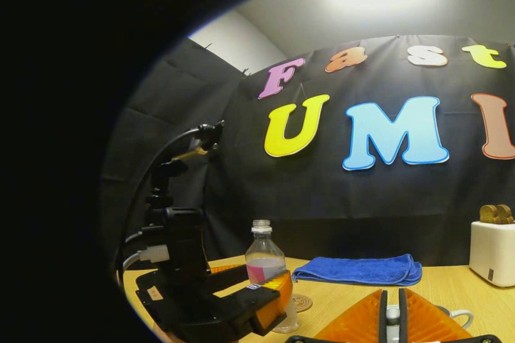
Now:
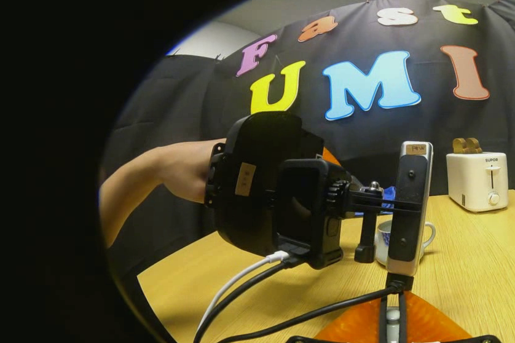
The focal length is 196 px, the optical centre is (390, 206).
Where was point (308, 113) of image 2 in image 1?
[324, 158]
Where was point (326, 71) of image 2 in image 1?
[349, 111]
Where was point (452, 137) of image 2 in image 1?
[479, 201]
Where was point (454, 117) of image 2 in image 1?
[481, 177]
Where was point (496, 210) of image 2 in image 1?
out of view
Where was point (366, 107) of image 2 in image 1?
[389, 160]
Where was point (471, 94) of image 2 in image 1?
[500, 153]
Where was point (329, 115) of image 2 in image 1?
[347, 164]
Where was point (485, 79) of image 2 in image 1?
[513, 134]
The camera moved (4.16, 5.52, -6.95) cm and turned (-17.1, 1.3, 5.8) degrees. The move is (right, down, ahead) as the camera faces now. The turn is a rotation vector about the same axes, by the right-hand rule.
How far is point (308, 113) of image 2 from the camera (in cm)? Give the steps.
In image 1: (324, 158)
Lens distortion: too large to triangulate
Estimated depth ≈ 63.3 cm
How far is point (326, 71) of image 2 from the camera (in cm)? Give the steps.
In image 1: (349, 111)
Lens distortion: too large to triangulate
Estimated depth ≈ 57.2 cm
